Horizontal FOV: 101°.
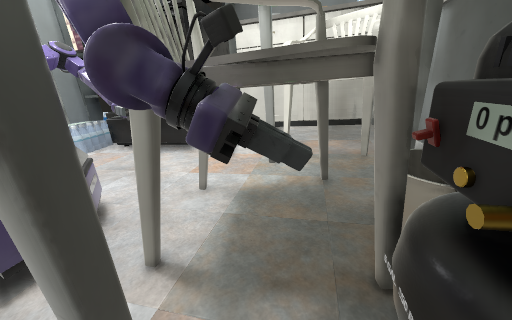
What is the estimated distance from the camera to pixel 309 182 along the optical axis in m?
0.81

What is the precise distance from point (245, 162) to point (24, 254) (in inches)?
37.33

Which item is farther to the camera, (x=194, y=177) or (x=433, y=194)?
(x=194, y=177)

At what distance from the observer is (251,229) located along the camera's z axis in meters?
0.57

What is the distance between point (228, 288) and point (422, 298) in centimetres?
31.4

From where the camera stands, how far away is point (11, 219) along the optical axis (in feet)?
0.46

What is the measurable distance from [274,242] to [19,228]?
0.45m

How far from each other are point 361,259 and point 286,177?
0.46 meters

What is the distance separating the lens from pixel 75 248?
0.516ft

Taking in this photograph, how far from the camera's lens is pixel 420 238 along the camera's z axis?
225mm

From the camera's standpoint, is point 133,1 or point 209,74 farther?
point 133,1

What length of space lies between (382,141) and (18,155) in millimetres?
369

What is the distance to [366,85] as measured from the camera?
97.2 centimetres

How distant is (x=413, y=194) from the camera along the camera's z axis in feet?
1.46

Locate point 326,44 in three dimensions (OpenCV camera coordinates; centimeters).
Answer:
(9.6, -15.8, 28.8)

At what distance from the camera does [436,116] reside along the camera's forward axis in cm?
23.0

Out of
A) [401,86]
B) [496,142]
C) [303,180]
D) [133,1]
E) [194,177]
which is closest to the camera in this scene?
[496,142]

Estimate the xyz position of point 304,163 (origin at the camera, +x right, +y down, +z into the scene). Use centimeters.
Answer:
(5.8, 0.4, 25.1)

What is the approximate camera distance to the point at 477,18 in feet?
2.16

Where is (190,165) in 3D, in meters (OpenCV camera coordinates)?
(-0.343, 0.029, 1.108)

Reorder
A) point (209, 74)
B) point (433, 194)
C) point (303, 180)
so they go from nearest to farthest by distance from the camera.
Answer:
1. point (209, 74)
2. point (433, 194)
3. point (303, 180)

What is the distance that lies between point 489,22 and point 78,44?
7.222 ft

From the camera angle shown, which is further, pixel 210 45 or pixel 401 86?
pixel 401 86
